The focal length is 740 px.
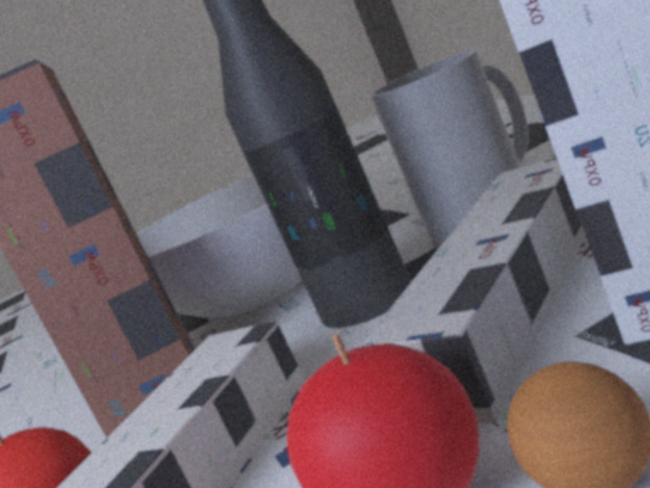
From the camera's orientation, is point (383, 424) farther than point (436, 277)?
No

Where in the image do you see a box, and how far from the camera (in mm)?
[491,284], 301 mm

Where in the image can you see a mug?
(450, 135)

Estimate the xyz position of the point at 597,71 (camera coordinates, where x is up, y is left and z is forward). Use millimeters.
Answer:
(60, -93, 260)

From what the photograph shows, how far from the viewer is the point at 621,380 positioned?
218mm

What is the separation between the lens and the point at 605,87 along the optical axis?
0.26 metres

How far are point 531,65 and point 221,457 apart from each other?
19.8 cm

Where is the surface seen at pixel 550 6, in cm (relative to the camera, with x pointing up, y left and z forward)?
(8.1, -7.7, 25.6)

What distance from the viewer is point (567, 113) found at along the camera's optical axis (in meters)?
0.27

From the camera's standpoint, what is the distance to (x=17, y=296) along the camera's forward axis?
1074mm

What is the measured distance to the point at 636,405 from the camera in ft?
0.69

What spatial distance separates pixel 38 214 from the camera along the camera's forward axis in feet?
1.27

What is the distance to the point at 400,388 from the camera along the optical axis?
0.734 ft

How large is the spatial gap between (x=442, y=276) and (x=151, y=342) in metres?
0.18

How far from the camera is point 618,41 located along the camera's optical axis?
254 mm

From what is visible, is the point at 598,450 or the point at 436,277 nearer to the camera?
the point at 598,450

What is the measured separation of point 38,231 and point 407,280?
0.688 feet

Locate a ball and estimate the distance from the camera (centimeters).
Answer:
(580, 431), 20.5 centimeters

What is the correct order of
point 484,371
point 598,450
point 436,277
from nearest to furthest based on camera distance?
point 598,450, point 484,371, point 436,277

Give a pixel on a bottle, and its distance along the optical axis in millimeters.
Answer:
(296, 144), 396 millimeters

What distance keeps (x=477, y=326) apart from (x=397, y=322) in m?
0.04
